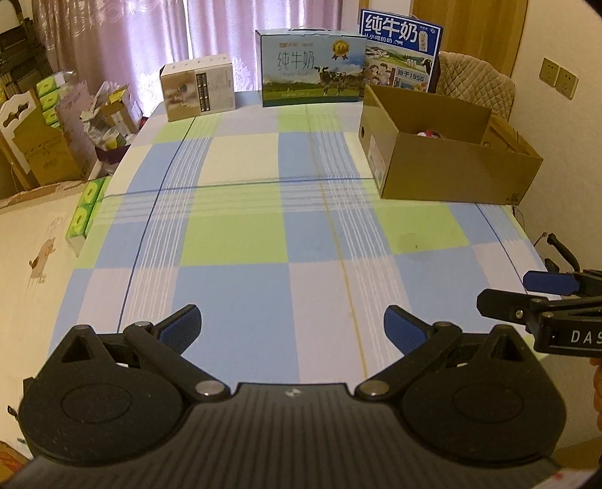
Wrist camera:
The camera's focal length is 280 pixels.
1. Is it the case that the spot at pixel x=236, y=67 lies farther from the camera than the spot at pixel x=260, y=8? (Y/N)
Y.
2. Is it the case that the spot at pixel x=188, y=168 lies farther from the camera than the spot at pixel x=380, y=52? (Y/N)
N.
3. Is it the case that the spot at pixel x=113, y=329 lies farther from the camera than the spot at pixel x=127, y=38? (Y/N)
N.
4. How far back from the lens is the spot at pixel x=200, y=10?
1051 millimeters.
5. How far would I have to move to get from the spot at pixel x=113, y=329 to the spot at pixel x=200, y=10 in a straight line?
1556 millimeters.
6. How far is the spot at pixel x=188, y=168 away from the spot at pixel x=127, y=38?
1342 millimeters.
